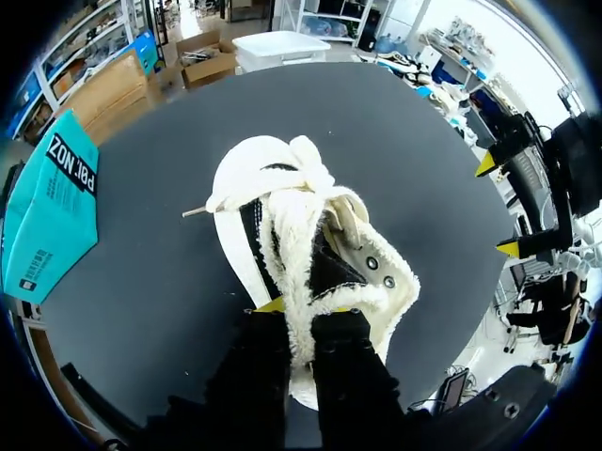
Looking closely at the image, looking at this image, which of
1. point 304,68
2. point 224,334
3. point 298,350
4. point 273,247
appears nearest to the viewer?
point 298,350

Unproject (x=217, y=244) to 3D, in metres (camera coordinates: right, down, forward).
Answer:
(-0.097, 0.027, 0.212)

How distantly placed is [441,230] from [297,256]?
27.9 centimetres

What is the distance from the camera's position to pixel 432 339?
196mm

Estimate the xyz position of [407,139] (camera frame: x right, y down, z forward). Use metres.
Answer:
(0.205, -0.159, 0.327)

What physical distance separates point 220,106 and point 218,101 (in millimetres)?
23

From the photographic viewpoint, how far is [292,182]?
11.6cm

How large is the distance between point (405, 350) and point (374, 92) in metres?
0.51

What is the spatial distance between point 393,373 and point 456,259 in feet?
0.65

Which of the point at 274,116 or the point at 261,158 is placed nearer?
the point at 261,158

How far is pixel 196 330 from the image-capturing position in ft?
0.57

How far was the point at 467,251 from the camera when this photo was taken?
25.5cm

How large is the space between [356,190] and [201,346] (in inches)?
10.82

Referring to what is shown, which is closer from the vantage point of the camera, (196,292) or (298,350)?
(298,350)

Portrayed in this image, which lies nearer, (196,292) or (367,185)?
(196,292)

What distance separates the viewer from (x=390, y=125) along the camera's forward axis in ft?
1.10

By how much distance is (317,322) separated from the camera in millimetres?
80

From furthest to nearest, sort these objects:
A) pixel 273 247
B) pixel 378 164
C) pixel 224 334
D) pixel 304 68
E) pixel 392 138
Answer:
pixel 304 68
pixel 392 138
pixel 378 164
pixel 224 334
pixel 273 247

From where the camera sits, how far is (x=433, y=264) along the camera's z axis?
0.24 metres

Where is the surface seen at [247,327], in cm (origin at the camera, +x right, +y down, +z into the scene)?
(-2.6, 5.0, 8.1)

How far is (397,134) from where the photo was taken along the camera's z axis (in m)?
0.33

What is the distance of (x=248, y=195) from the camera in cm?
12.5

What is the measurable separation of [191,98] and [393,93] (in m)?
0.48
